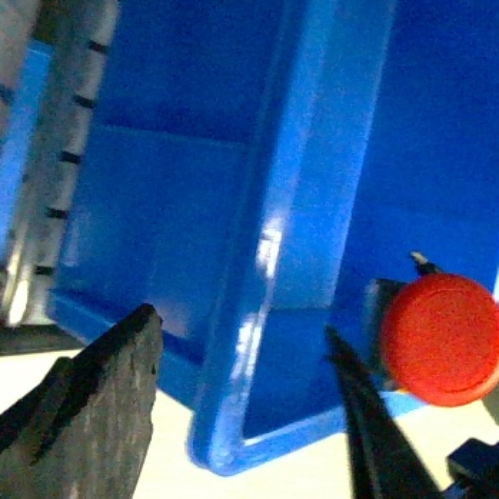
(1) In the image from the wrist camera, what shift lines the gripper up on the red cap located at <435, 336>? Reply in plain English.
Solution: Aligning the claw with the red cap located at <435, 336> in the tool frame takes 1.1 inches right and 3.3 inches down.
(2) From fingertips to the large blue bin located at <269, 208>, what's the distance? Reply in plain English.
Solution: From the end effector fingertips to the large blue bin located at <269, 208> it is 5.8 inches.
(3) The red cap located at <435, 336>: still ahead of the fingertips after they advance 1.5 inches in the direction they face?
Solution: yes
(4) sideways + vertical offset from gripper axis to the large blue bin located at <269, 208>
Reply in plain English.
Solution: The alignment correction needed for the large blue bin located at <269, 208> in the gripper's own frame is 1.4 inches left and 2.2 inches down.
